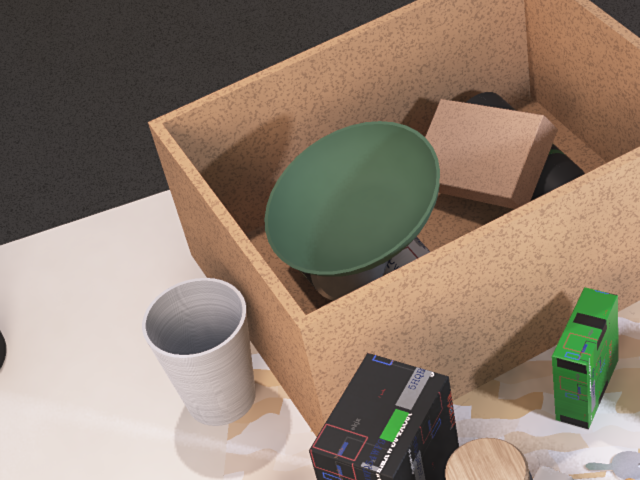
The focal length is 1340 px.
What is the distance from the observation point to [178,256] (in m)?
1.31

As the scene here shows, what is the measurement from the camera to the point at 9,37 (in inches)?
121.74

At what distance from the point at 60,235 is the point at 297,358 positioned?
0.41 m

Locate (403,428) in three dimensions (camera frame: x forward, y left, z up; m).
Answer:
(0.920, -0.057, -0.129)

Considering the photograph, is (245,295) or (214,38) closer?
(245,295)

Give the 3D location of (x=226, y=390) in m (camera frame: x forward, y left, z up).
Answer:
(1.121, 0.078, -0.126)

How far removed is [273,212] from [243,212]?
0.525 ft

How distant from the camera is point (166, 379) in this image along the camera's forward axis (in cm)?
120.5

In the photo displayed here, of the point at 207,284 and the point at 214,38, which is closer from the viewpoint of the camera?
the point at 207,284

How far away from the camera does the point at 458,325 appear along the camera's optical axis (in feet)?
3.54

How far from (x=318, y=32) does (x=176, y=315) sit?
72.53 inches

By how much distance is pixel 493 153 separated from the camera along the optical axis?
48.33 inches

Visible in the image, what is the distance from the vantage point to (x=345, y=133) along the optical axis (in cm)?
116.1

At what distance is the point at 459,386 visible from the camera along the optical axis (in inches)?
44.42

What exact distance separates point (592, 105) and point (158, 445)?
1.698 ft

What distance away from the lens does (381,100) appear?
1300 mm

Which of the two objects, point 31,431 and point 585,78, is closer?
point 31,431
